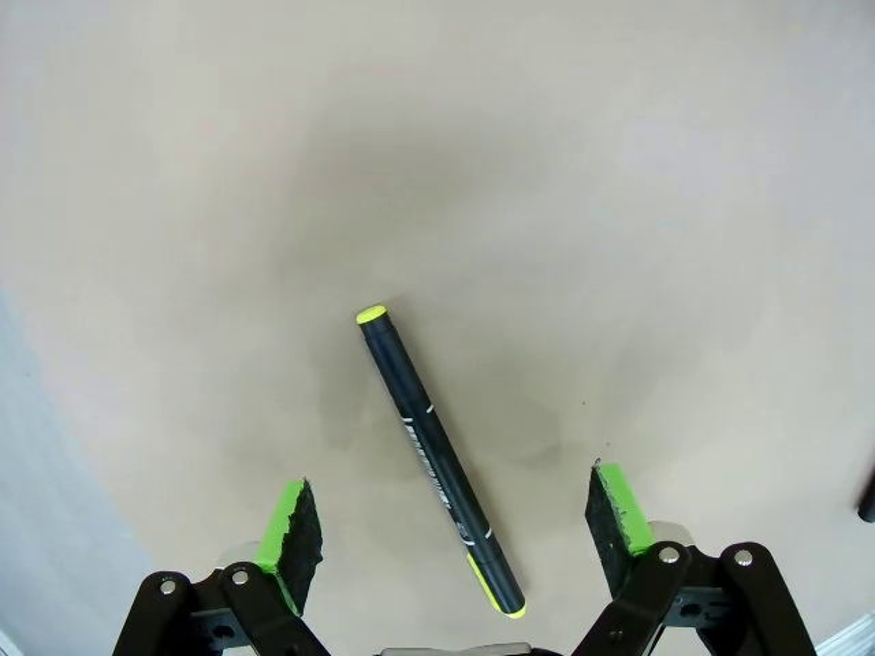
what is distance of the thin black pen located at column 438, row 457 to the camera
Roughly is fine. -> I'd estimate 153 millimeters.
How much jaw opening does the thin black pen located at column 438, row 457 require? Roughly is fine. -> 11 millimeters, roughly.
